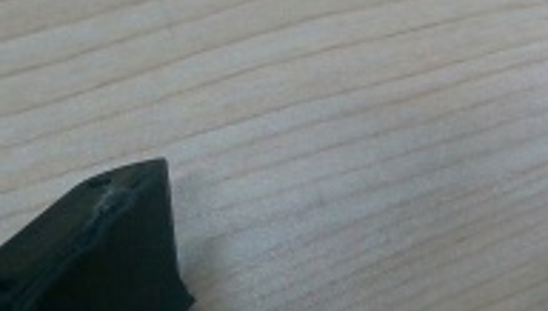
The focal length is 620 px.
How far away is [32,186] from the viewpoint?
118 mm

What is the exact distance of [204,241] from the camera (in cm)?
10.8

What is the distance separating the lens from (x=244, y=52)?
0.413 ft

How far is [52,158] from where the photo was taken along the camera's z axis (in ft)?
0.395

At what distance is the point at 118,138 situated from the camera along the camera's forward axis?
0.121m

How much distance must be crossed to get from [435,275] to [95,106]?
0.071 m

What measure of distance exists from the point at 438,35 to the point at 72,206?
76 mm

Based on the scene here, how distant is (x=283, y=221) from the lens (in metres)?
0.108

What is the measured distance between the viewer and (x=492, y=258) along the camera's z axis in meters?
0.099

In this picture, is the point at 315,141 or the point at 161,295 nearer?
the point at 161,295

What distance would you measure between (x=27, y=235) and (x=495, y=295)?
0.068 m

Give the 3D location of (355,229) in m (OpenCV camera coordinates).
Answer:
(0.014, 0.013, 0.105)

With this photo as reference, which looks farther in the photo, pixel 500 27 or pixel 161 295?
pixel 500 27

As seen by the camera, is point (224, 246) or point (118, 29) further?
point (118, 29)

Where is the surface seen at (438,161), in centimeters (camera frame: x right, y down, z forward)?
(3.0, 0.1, 10.9)

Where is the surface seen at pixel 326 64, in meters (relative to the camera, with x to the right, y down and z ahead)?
(0.011, -0.018, 0.122)

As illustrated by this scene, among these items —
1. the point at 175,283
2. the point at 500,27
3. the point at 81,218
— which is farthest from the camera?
the point at 500,27

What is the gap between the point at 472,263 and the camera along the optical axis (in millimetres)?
99

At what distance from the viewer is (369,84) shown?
118mm

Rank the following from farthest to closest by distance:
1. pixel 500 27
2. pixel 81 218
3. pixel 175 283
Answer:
1. pixel 500 27
2. pixel 175 283
3. pixel 81 218

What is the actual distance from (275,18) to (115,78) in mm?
33
